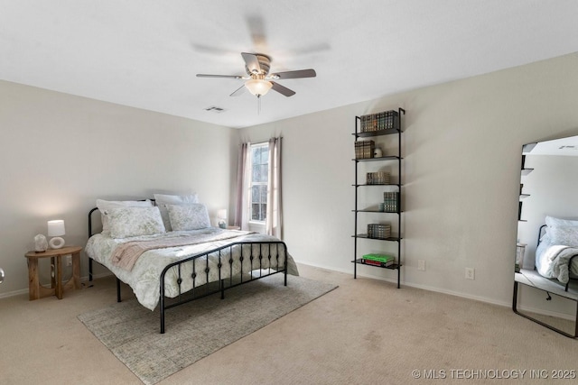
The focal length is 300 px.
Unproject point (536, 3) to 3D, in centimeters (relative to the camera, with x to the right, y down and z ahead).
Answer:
(164, -126, 196)

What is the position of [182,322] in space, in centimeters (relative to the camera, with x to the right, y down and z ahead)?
(-97, 119, 270)

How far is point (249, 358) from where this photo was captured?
2.16 meters

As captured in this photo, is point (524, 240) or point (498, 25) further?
point (524, 240)

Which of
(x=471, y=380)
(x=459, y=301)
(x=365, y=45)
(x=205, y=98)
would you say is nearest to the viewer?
(x=471, y=380)

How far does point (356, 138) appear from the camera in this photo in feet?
13.4

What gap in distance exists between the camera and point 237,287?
3.65m

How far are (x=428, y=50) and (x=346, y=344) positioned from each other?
2612 mm

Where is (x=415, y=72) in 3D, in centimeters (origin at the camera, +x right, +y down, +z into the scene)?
(134, -127, 312)

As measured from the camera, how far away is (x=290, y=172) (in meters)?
5.02

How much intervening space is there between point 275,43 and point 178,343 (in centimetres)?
259

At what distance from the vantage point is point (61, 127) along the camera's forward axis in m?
3.77

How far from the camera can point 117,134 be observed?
4.27m

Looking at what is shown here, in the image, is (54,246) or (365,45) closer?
(365,45)

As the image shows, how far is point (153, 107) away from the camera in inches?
176

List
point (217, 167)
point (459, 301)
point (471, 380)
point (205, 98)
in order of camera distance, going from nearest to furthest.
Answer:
1. point (471, 380)
2. point (459, 301)
3. point (205, 98)
4. point (217, 167)

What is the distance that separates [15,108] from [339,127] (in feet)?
13.2

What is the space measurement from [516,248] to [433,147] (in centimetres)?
136

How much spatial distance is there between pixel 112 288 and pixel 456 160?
14.4 ft

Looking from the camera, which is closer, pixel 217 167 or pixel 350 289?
pixel 350 289

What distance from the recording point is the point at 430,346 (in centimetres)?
231

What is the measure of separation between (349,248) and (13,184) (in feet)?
14.0

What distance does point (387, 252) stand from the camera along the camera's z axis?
3932 millimetres
